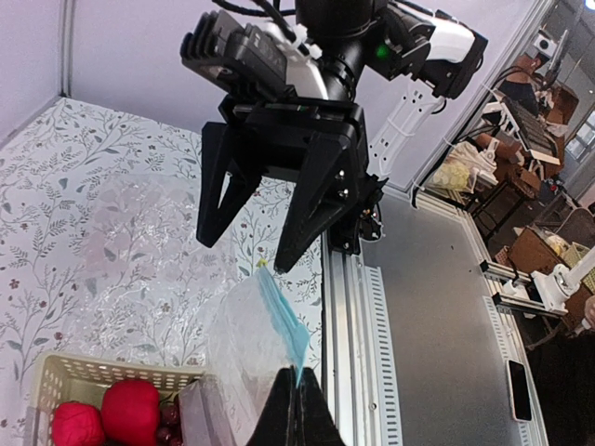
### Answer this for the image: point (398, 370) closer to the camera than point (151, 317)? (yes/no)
No

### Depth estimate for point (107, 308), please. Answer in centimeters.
37.1 cm

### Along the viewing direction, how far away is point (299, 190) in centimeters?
17.1 cm

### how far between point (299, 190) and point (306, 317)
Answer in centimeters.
36.3 cm

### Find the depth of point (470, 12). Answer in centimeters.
53.6 cm

